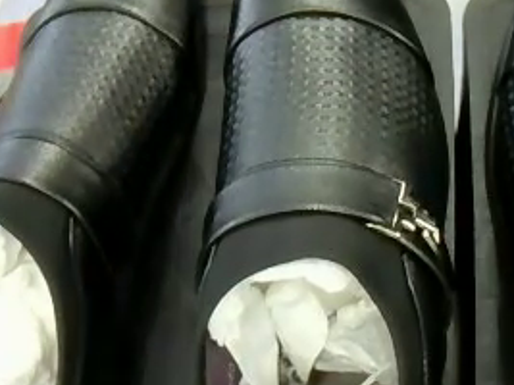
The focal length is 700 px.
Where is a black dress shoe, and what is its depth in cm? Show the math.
Position in the image: (334, 143)
Edge pixels: (205, 250), (443, 250)
Size in pixels = 443 - 205 = 238 px
Physical size ≈ 7.6 cm
Distance from the camera = focal length × physical size / size in pixels = 700 × 7.6 / 238 = 22.4 cm
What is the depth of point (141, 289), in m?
0.310
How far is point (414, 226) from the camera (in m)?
0.214
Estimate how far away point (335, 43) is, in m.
0.246
